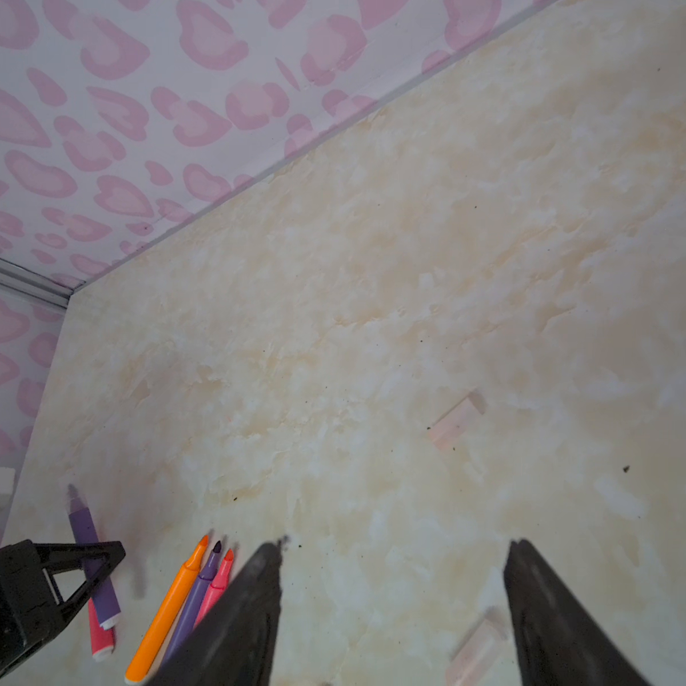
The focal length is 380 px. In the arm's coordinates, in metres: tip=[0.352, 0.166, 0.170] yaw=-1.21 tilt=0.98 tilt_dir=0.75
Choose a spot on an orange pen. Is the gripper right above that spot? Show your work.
Orange pen: pixel (140, 665)
Going straight down, the gripper lands at: (524, 539)
Gap right in the picture ~ -0.318 m
Gap up in the picture ~ -0.089 m
Picture right, in the arm's axes = (cos(yaw), sin(yaw)) = (cos(-1.21), sin(-1.21)) = (0.353, -0.936)
Picture up, in the arm's axes = (-sin(yaw), cos(yaw)) = (0.936, 0.353)
Move = gap right * picture right + gap up * picture up = -0.318 * (0.353, -0.936) + (-0.089) * (0.936, 0.353) = (-0.196, 0.266) m
Goal = tip + move = (0.352, 0.166) + (-0.196, 0.266) = (0.156, 0.432) m
Length of the move = sqrt((-0.196)**2 + 0.266**2) = 0.330 m
Lined up (within 0.02 m)? 0.330 >= 0.02, so no
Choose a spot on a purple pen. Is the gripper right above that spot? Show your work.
Purple pen: pixel (106, 603)
Going straight down, the gripper lands at: (524, 539)
Gap right in the picture ~ -0.359 m
Gap up in the picture ~ -0.050 m
Picture right, in the arm's axes = (cos(yaw), sin(yaw)) = (cos(-1.21), sin(-1.21)) = (0.353, -0.936)
Picture up, in the arm's axes = (-sin(yaw), cos(yaw)) = (0.936, 0.353)
Move = gap right * picture right + gap up * picture up = -0.359 * (0.353, -0.936) + (-0.050) * (0.936, 0.353) = (-0.174, 0.318) m
Goal = tip + move = (0.352, 0.166) + (-0.174, 0.318) = (0.178, 0.484) m
Length of the move = sqrt((-0.174)**2 + 0.318**2) = 0.362 m
Lined up (within 0.02 m)? 0.362 >= 0.02, so no
